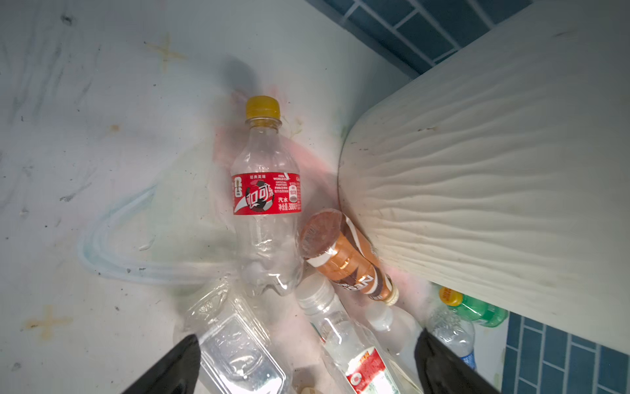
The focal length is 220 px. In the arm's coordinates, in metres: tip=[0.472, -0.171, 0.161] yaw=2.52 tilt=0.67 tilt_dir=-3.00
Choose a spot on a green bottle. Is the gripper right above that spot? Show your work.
Green bottle: at (475, 311)
Where the gripper would land: (229, 267)
Error right in the image: about 0.372 m
Error up in the image: about -0.099 m
Image right, in the arm's axes = (cos(yaw), sin(yaw)) = (cos(2.52), sin(2.52)) = (-0.813, 0.582)
Image up, in the arm's axes = (-sin(yaw), cos(yaw)) = (-0.582, -0.813)
Move = error right * image right + error up * image up = 0.372 * (-0.813, 0.582) + (-0.099) * (-0.582, -0.813) = (-0.245, 0.297) m
New position = tip + move = (0.472, -0.171) + (-0.245, 0.297) = (0.227, 0.126) m
Distance to move = sqrt((-0.245)^2 + 0.297^2) = 0.385 m
Lined up (within 0.02 m)? 0.385 >= 0.02, so no
